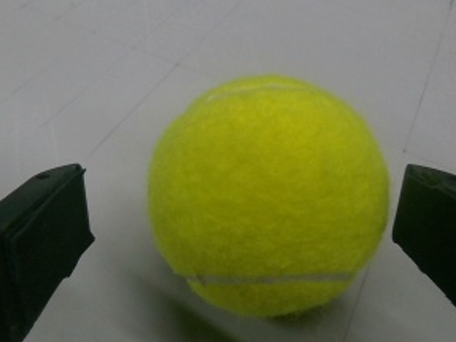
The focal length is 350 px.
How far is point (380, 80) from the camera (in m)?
0.181
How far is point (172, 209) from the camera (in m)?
0.081
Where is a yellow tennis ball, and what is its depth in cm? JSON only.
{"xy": [267, 193], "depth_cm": 7.1}
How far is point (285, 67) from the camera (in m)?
0.186
